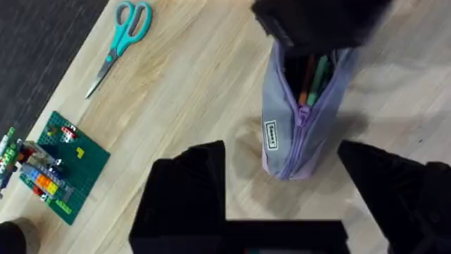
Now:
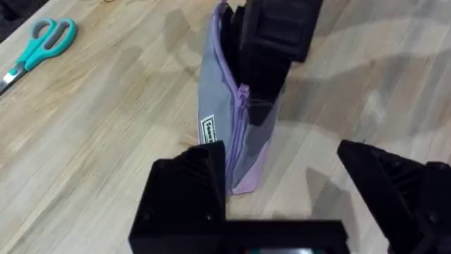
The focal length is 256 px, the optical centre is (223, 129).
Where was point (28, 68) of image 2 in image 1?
[119, 54]
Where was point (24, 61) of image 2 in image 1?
[115, 48]
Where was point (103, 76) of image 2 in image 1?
[179, 62]
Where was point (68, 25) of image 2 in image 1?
[143, 8]
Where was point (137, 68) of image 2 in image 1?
[208, 54]
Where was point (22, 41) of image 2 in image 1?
[109, 25]
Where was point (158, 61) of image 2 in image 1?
[226, 48]
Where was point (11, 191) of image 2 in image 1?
[127, 156]
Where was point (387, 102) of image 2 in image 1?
out of view
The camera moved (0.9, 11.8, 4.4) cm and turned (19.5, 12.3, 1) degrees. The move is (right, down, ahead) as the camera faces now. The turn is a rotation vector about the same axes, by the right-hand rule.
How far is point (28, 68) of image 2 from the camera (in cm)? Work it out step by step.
Match in image 1: (119, 54)
Lens distortion: small
Without the rotation = (119, 54) rotated by (-19.5, -12.3, -1) degrees = (53, 143)
Disparity in y = 143 - 68 = 75 px
Pixels from centre = 143 - 129 = 14 px
Depth = (focal length · move down - pixels from centre · move ahead) / disparity = (256 · 11.8 - 14 · 4.4) / 75 = (3020.8 - 61.6) / 75 = 2959.2 / 75 = 39.5 cm
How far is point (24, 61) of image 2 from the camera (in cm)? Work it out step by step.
Match in image 1: (115, 48)
Lens distortion: small
Without the rotation = (115, 48) rotated by (-19.5, -12.3, -1) degrees = (49, 136)
Disparity in y = 136 - 61 = 75 px
Pixels from centre = 136 - 129 = 7 px
Depth = (focal length · move down - pixels from centre · move ahead) / disparity = (256 · 11.8 - 7 · 4.4) / 75 = (3020.8 - 30.8) / 75 = 2990 / 75 = 39.9 cm
